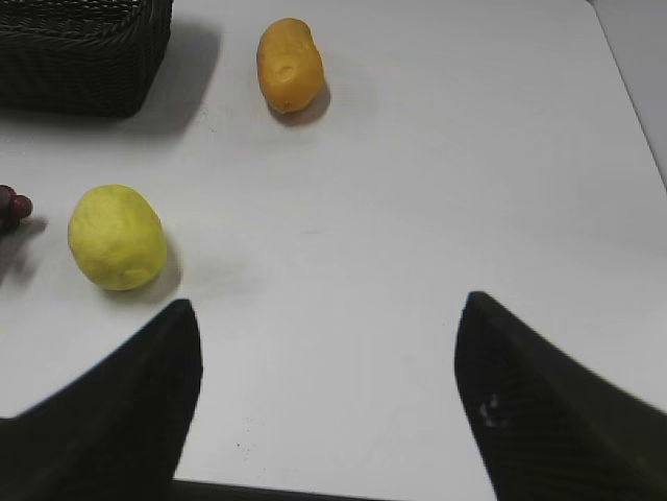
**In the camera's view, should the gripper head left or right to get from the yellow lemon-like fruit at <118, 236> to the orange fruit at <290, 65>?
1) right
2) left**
1) right

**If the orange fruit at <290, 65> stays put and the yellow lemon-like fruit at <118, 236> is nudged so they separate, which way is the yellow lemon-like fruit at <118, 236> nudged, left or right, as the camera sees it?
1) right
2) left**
2) left

